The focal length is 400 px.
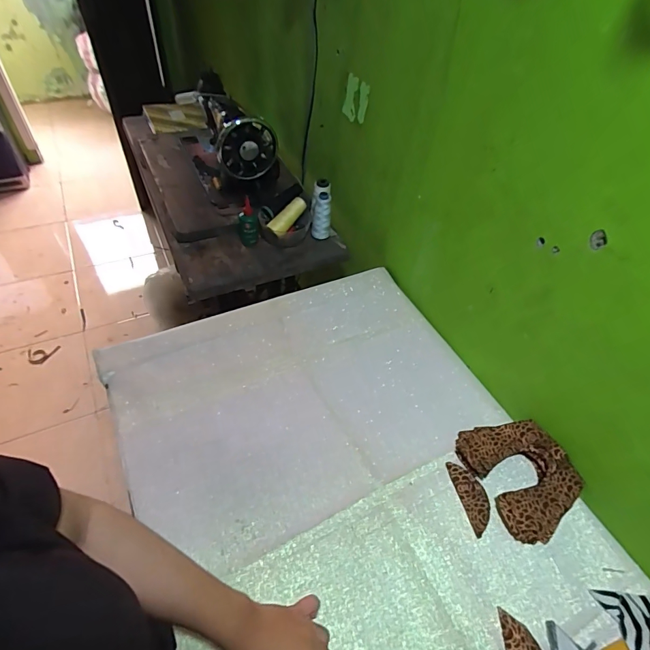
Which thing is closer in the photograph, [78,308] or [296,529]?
[296,529]

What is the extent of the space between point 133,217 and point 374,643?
2141mm

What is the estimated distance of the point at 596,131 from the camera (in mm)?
444

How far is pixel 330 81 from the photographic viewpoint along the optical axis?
2.949 feet

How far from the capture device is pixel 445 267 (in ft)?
2.523

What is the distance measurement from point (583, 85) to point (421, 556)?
610mm

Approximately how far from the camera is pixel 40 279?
5.686 feet

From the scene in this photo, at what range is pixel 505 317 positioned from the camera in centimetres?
63.5

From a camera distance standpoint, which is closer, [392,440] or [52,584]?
[52,584]

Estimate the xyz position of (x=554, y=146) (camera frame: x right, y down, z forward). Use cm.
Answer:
(28.6, -22.2, 49.5)

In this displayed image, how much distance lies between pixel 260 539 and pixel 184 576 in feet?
0.533

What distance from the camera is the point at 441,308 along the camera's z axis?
0.810m

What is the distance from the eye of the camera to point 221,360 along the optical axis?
717 mm

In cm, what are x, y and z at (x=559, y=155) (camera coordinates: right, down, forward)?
(29.0, -21.0, 49.1)

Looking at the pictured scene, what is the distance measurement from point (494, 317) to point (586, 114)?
0.307 metres

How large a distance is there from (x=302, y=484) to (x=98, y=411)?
1.116 m

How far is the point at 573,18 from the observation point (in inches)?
16.72

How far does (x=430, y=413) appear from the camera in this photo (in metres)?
0.692

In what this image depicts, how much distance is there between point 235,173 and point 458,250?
1.797 feet

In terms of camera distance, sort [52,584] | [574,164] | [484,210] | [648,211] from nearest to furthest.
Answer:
1. [52,584]
2. [648,211]
3. [574,164]
4. [484,210]

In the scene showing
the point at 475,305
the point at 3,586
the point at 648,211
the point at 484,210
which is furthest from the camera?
the point at 475,305

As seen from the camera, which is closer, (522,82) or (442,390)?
(522,82)

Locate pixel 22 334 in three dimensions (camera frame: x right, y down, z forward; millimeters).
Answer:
(-1166, 35, 1531)
